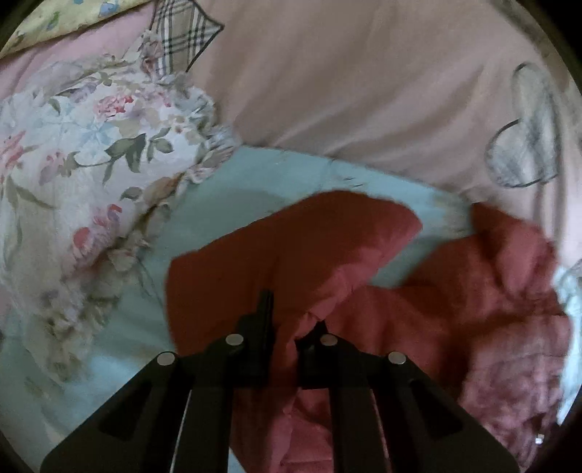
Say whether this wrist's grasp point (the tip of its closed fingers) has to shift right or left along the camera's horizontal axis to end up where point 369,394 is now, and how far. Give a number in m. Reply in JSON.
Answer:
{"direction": "right", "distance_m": 0.026}

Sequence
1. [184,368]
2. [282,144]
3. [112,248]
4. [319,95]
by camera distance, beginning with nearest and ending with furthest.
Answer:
[184,368]
[112,248]
[319,95]
[282,144]

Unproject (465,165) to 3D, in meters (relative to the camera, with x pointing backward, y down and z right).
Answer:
(-0.221, -0.101, 0.257)

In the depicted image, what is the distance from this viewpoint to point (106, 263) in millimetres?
203

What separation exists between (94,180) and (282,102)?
0.249 m

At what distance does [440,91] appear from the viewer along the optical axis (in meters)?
0.171

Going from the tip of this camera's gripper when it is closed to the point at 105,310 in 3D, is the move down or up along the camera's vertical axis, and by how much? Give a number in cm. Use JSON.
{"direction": "down", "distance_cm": 4.5}

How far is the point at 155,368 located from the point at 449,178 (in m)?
0.365

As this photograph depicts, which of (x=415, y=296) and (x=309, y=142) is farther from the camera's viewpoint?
(x=309, y=142)

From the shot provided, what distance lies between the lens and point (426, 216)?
0.255m

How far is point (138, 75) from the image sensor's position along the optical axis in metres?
0.202

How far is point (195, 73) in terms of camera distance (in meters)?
0.251

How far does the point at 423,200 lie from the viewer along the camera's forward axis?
263 mm

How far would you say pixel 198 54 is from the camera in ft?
0.741

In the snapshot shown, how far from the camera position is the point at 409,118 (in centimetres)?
21.4

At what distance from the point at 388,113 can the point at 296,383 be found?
0.286m

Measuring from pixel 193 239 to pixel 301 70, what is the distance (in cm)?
24.4

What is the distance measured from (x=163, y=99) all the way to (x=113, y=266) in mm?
230

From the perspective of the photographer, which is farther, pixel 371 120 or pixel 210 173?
pixel 210 173

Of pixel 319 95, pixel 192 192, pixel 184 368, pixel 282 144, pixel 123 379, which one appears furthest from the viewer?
pixel 282 144

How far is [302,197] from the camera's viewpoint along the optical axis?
0.891 ft

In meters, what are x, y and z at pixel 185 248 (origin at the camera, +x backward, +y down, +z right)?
(-0.237, 0.011, -0.107)

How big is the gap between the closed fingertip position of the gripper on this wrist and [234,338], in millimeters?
56

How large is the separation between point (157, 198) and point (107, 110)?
0.135 meters

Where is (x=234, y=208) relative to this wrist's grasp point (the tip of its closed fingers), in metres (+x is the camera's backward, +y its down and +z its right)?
(-0.136, -0.071, -0.055)

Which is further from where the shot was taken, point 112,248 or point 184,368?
point 112,248

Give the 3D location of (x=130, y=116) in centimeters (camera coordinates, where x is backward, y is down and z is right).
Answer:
(-19.5, -14.7, -18.0)
